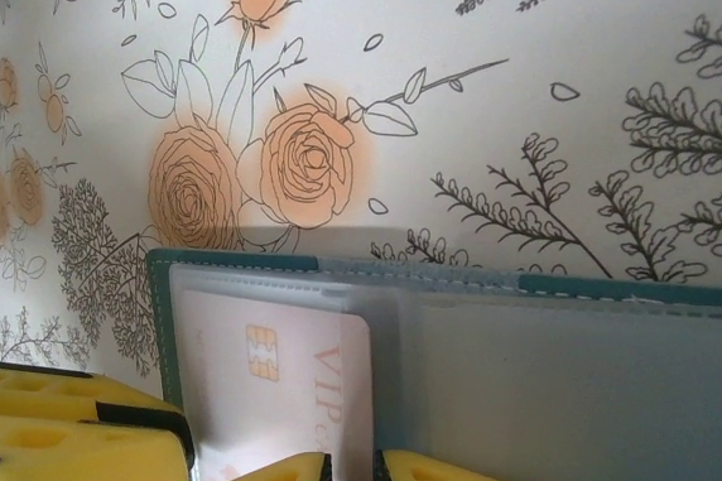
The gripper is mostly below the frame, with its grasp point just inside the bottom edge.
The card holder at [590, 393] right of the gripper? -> yes
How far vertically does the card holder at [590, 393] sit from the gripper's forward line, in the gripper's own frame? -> up 3.0 centimeters
